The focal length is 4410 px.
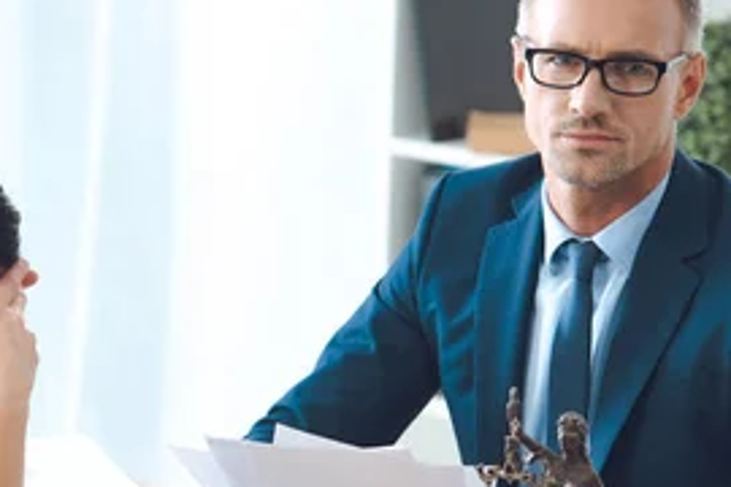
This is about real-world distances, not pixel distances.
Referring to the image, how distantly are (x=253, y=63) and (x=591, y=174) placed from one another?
3.41 metres

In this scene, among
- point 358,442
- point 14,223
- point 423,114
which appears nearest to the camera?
point 14,223

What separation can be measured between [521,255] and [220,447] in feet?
2.12

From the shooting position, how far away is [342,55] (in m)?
7.35

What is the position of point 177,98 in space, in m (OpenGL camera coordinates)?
(-0.32, 0.24, -7.43)

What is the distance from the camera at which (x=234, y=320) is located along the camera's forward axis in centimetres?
756

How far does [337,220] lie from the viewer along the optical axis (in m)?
7.39

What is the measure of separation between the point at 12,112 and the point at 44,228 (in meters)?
0.27

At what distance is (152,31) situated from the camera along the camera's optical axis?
23.9 ft

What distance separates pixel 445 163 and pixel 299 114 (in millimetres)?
793

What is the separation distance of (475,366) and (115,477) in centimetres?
42

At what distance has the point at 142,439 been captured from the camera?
746cm

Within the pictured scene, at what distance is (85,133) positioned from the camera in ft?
23.6

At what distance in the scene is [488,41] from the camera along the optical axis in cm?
675

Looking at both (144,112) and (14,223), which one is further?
(144,112)

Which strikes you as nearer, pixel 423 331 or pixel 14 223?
pixel 14 223

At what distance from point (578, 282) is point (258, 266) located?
344 cm

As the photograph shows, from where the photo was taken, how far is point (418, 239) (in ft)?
14.5

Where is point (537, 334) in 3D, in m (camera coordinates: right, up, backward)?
(0.16, -0.09, -4.18)

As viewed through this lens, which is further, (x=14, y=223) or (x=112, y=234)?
(x=112, y=234)

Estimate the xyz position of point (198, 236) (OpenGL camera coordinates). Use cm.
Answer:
(-28, 1, -754)

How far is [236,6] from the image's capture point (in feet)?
24.3

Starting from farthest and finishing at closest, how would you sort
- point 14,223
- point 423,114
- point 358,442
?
point 423,114
point 358,442
point 14,223
